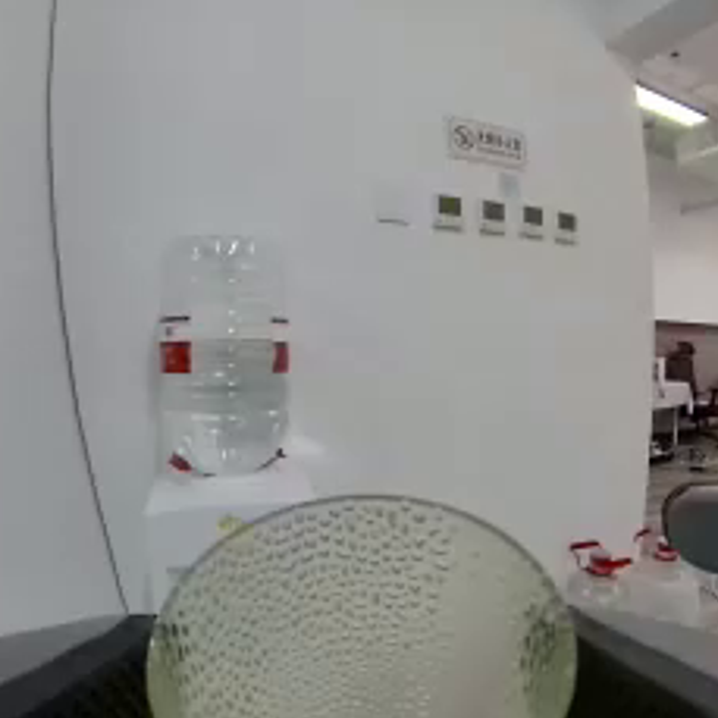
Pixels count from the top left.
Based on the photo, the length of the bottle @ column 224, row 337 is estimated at 17.2 inches.
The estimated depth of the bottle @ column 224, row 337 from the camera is 32.2 inches.
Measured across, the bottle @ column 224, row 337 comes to 9.0 inches.
